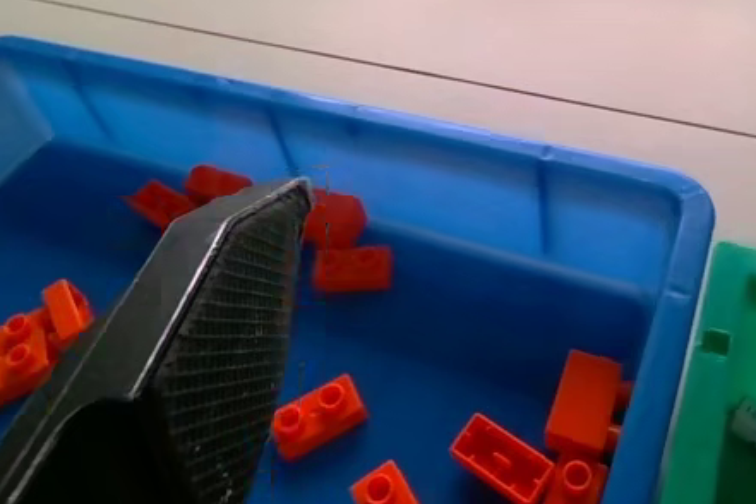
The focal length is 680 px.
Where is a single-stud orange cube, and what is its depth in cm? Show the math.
Position in the image: (306, 424)
Opposite edges: (274, 440), (357, 396)
Size in pixels = √((357 − 274)² + (440 − 396)²) = 94 px
Actual size ≈ 3.0 cm
Distance from the camera = focal length × actual size / size in pixels = 680 × 3.0 / 94 = 21.7 cm
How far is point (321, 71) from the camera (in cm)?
37.8
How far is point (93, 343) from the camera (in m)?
0.060
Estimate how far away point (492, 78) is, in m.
0.358
